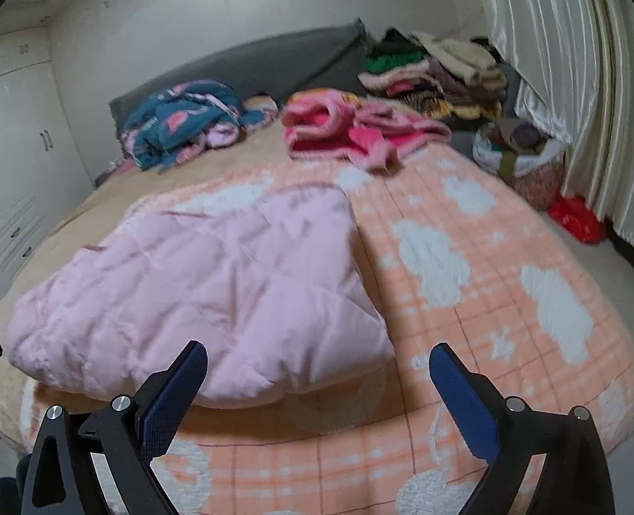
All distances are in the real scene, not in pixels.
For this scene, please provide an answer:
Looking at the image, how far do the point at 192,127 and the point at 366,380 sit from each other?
1.300 metres

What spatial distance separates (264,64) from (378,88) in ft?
2.834

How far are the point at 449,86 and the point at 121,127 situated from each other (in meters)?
2.512

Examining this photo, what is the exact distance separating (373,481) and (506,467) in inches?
7.08

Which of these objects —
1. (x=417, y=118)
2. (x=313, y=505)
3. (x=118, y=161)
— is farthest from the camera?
(x=118, y=161)

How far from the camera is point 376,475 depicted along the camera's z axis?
0.550 feet

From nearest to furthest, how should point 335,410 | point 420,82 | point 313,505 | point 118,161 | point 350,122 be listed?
1. point 313,505
2. point 335,410
3. point 350,122
4. point 420,82
5. point 118,161

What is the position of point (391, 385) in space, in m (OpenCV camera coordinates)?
(0.068, 0.116, 0.227)

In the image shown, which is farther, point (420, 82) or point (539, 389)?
point (420, 82)

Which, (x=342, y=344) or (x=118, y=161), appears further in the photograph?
(x=118, y=161)

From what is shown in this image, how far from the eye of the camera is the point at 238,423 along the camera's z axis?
22.3cm

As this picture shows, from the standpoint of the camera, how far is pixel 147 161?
1325 millimetres

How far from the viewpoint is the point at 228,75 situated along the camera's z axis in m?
1.672

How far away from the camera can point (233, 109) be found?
4.260 feet

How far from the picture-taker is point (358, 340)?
16.6 cm

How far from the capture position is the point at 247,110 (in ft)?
4.686

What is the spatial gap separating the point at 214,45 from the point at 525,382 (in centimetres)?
257.2

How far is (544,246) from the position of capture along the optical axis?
0.310m

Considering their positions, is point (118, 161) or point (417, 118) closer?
point (417, 118)

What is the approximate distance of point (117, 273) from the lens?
0.266m

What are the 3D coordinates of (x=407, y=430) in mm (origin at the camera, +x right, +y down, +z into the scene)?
(76, 145, 190)

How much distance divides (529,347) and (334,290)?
0.224 m

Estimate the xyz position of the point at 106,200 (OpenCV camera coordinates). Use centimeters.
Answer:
(-107.6, -30.3, 108.6)
